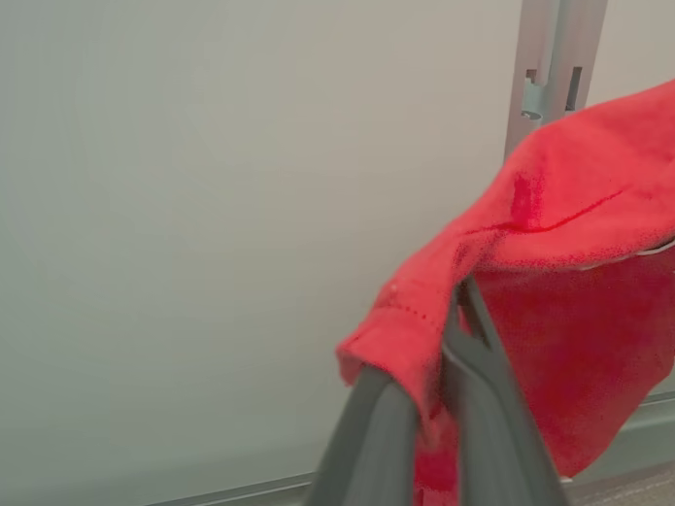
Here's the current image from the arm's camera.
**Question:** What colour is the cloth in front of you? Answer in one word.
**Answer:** Red

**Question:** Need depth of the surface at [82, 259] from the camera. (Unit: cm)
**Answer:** 37.6 centimeters.

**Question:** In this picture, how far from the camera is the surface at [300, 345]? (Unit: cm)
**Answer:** 43.0 centimeters.

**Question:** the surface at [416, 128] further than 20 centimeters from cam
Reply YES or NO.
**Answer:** YES.

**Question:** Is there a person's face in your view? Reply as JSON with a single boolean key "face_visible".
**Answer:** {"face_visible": false}

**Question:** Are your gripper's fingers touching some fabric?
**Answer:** Yes, they are.

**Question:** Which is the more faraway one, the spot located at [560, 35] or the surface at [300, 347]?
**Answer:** The surface at [300, 347].

